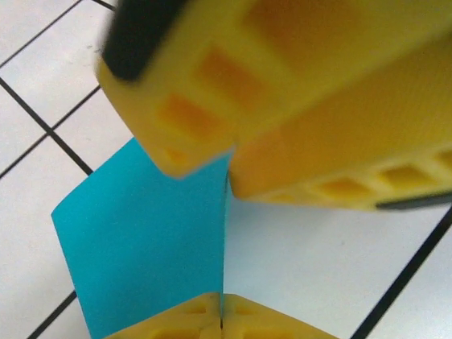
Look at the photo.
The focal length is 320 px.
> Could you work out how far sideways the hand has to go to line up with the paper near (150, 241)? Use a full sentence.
The side offset from the fingertips to the paper near (150, 241) works out to 3 centimeters to the left.
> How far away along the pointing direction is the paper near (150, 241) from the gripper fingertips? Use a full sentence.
The remaining forward travel before the fingers are even with the paper near (150, 241) is 5 centimeters.
